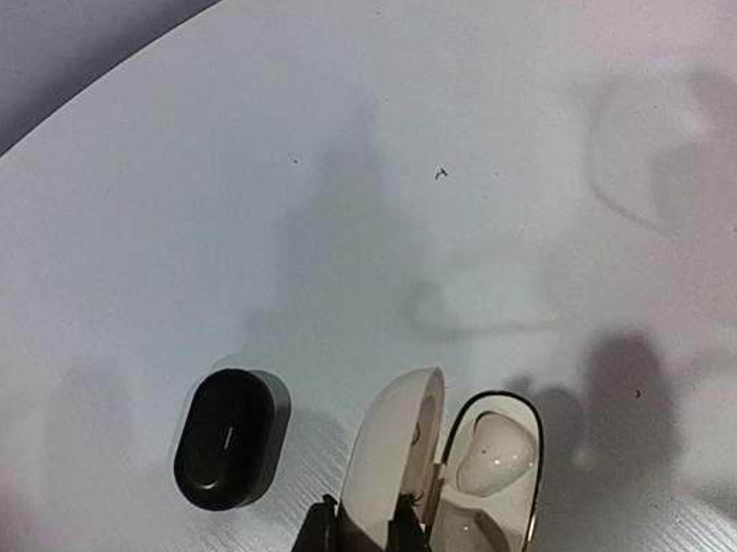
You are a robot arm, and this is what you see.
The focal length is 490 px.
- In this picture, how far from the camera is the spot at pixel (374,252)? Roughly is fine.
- Its depth is about 0.26 m.
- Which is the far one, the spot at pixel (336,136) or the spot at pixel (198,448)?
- The spot at pixel (336,136) is the farther one.
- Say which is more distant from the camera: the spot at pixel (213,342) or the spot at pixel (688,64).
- The spot at pixel (688,64), it's more distant.
